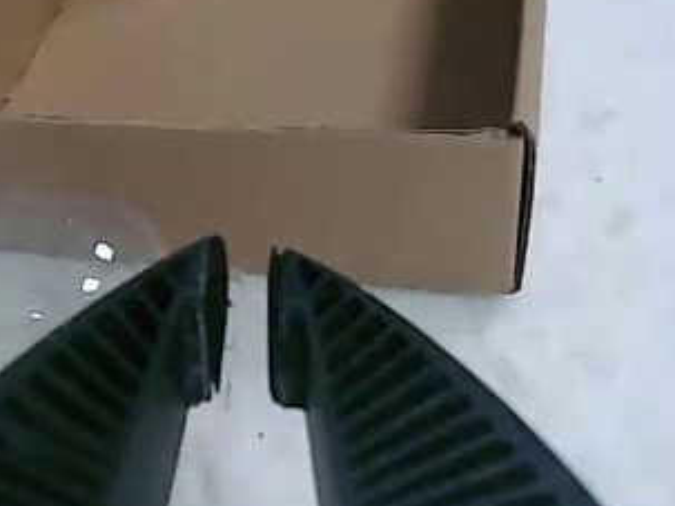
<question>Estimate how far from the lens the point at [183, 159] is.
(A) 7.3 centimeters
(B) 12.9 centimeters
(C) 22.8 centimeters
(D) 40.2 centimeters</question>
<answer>(C) 22.8 centimeters</answer>
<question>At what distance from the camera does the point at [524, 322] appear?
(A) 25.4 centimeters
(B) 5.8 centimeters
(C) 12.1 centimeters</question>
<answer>(A) 25.4 centimeters</answer>
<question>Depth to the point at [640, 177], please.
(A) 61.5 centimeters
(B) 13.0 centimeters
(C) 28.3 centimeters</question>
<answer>(C) 28.3 centimeters</answer>
